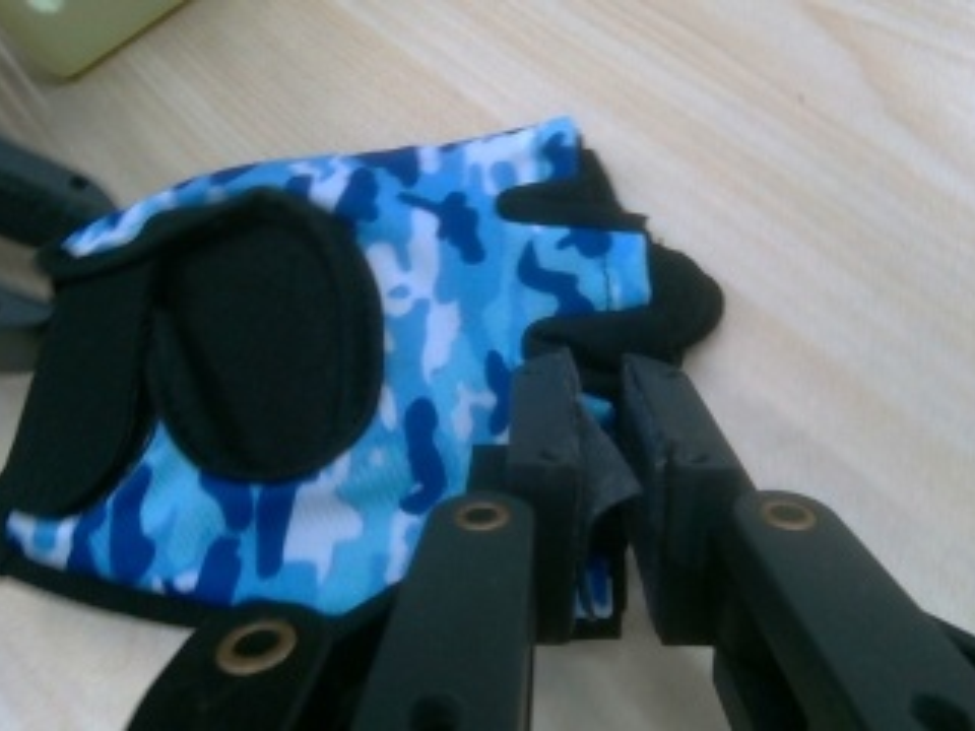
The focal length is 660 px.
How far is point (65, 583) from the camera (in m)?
0.113
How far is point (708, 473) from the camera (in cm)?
7.1
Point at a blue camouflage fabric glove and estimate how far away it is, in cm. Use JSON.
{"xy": [306, 309], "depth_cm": 11.7}
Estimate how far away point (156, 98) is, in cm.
18.2
